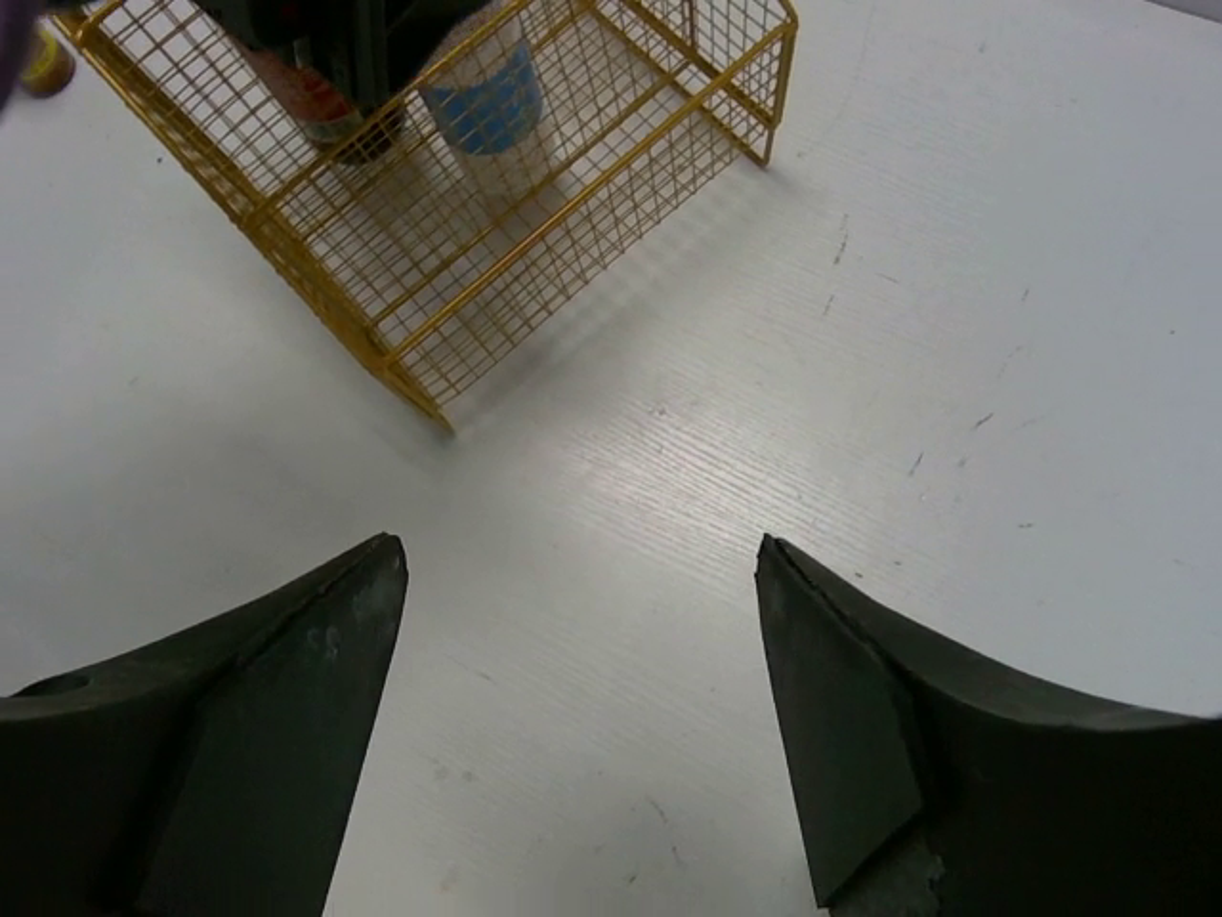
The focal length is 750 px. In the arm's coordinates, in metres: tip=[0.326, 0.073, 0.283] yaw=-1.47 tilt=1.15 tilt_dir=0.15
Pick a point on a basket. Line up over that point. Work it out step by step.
Basket: pixel (430, 268)
Going straight down, the gripper lands at: (657, 629)
Offset right in the image ≈ -0.139 m
Offset up in the image ≈ 0.218 m
Image right, in the arm's axes = (cos(yaw), sin(yaw)) = (cos(-1.47), sin(-1.47)) = (0.101, -0.995)
Image up, in the arm's axes = (-sin(yaw), cos(yaw)) = (0.995, 0.101)
Move = offset right × image right + offset up × image up = -0.139 × (0.101, -0.995) + 0.218 × (0.995, 0.101) = (0.203, 0.160) m
Target = tip + move = (0.326, 0.073) + (0.203, 0.160) = (0.529, 0.233) m
Length of the move = √(0.203² + 0.160²) = 0.258 m
Already lined up (within 0.02 m)? 0.258 ≥ 0.02, so no
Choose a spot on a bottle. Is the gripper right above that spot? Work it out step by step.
Bottle: pixel (485, 100)
Going straight down, the gripper lands at: (657, 629)
Offset right in the image ≈ -0.074 m
Offset up in the image ≈ 0.243 m
Image right, in the arm's axes = (cos(yaw), sin(yaw)) = (cos(-1.47), sin(-1.47)) = (0.101, -0.995)
Image up, in the arm's axes = (-sin(yaw), cos(yaw)) = (0.995, 0.101)
Move = offset right × image right + offset up × image up = -0.074 × (0.101, -0.995) + 0.243 × (0.995, 0.101) = (0.234, 0.098) m
Target = tip + move = (0.326, 0.073) + (0.234, 0.098) = (0.560, 0.171) m
Length of the move = √(0.234² + 0.098²) = 0.254 m
Lined up (within 0.02 m)? 0.254 ≥ 0.02, so no
